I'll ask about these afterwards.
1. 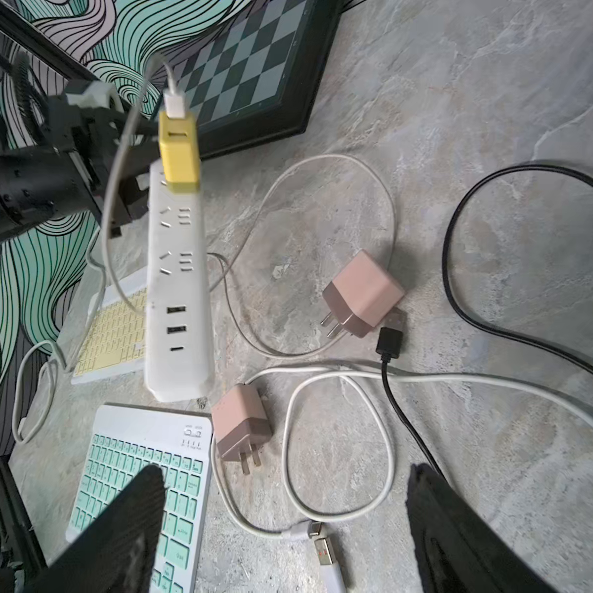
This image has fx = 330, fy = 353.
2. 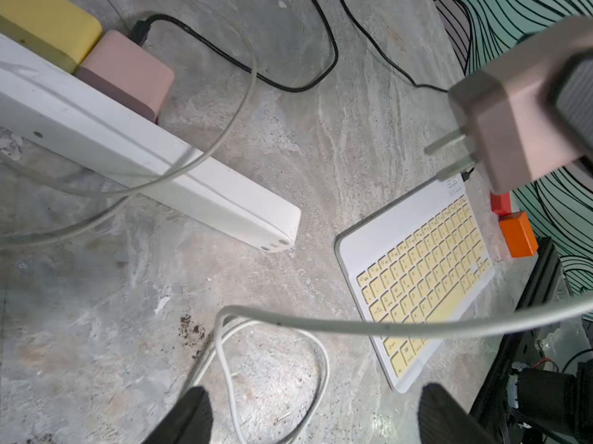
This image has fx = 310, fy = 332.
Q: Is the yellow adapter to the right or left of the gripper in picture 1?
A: Left.
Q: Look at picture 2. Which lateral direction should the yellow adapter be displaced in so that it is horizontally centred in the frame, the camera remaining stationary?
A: Right.
